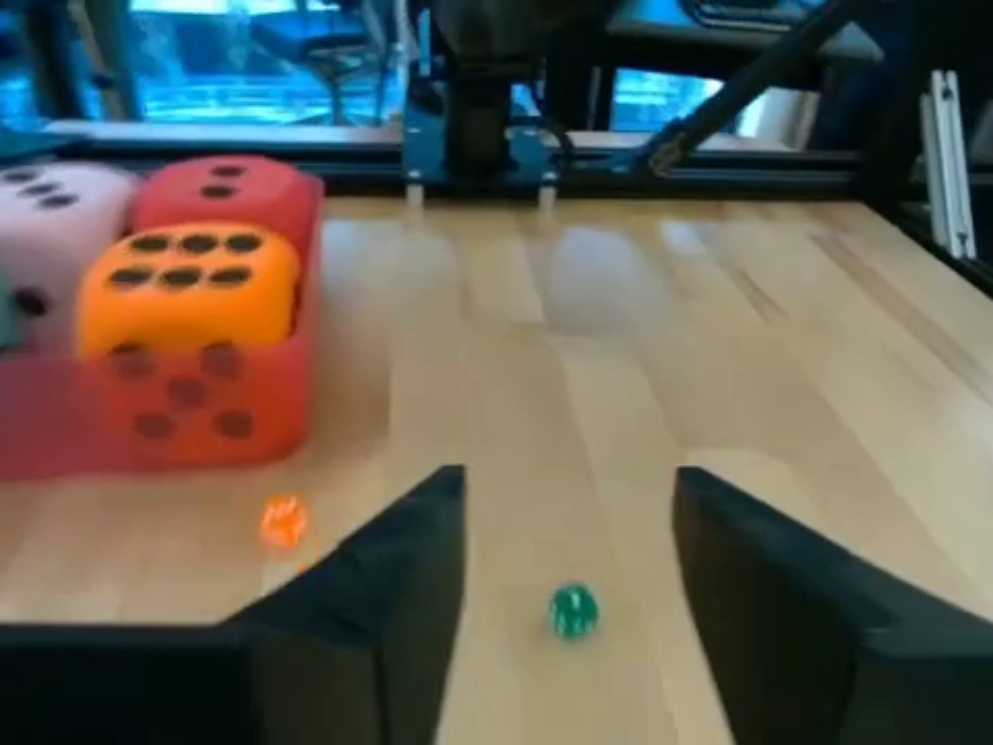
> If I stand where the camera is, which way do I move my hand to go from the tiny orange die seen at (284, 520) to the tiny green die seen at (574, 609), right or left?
right
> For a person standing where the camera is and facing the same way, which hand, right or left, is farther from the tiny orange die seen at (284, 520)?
right
